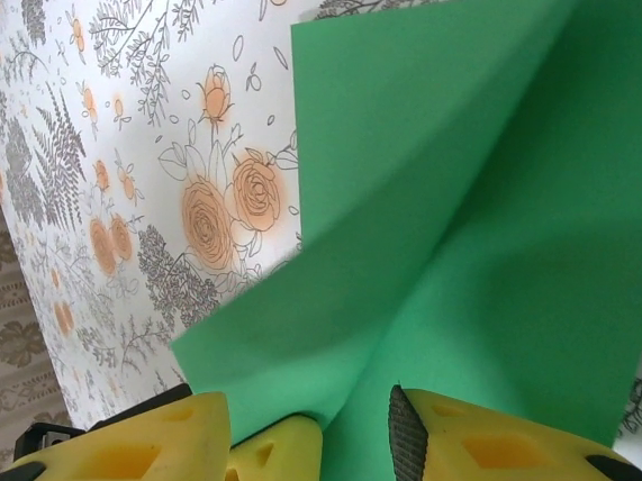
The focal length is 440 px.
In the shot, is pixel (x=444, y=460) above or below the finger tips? Pixel (x=444, y=460) appears below the finger tips in the shot.
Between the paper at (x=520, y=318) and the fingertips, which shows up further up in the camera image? The paper at (x=520, y=318) is further up in the camera image.
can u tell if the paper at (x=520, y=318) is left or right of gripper My answer: right.
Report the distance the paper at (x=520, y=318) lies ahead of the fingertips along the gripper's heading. 10mm from the fingertips.
